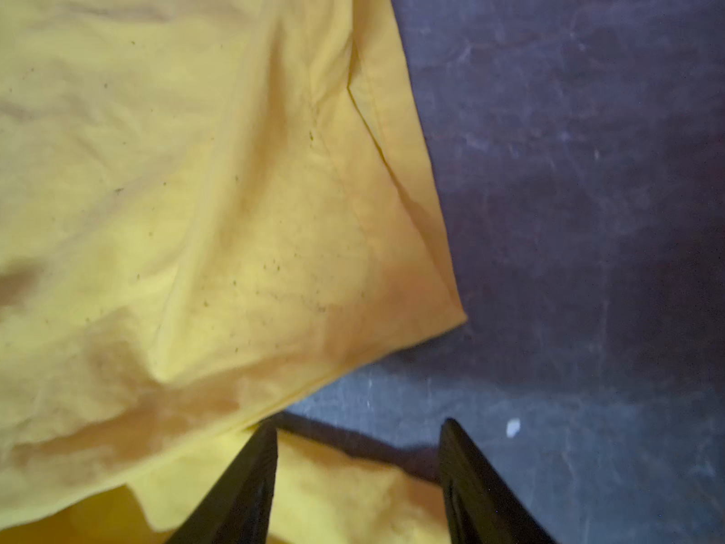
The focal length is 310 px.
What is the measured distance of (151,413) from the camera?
13.8 cm

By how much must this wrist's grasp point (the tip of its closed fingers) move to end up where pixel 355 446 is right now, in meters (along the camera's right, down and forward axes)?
(0.000, 0.028, 0.049)

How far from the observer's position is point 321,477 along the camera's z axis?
13.7 cm

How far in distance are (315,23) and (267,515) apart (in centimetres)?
19.1

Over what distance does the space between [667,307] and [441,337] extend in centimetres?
10.4

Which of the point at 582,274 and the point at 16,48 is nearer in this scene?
the point at 582,274

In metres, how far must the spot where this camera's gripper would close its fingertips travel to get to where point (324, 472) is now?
0.057

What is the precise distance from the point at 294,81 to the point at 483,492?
16.9 centimetres

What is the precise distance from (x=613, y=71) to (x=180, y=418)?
26.4cm

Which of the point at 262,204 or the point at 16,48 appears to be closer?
the point at 262,204

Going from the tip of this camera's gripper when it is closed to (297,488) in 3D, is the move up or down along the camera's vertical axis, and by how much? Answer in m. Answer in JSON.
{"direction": "down", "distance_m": 0.042}

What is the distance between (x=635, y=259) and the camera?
0.148 m

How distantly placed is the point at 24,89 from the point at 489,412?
30.2cm

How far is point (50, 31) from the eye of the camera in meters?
0.172

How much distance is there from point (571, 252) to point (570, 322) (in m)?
0.031

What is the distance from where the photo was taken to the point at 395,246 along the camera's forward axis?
0.147m

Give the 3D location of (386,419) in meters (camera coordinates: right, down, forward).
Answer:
(0.011, 0.065, 0.145)

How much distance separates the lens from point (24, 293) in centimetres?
15.3

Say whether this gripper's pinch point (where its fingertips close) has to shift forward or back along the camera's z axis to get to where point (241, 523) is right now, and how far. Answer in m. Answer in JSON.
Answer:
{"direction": "back", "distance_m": 0.027}

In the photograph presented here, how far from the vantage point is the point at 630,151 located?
153mm

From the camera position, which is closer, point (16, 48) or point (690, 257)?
point (690, 257)

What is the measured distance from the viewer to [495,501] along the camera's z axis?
2.56 inches

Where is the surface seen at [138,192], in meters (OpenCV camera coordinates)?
(-0.119, -0.039, 0.158)

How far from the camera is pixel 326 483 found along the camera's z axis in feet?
0.447

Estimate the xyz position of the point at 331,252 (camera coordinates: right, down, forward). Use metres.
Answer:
(-0.016, -0.009, 0.151)
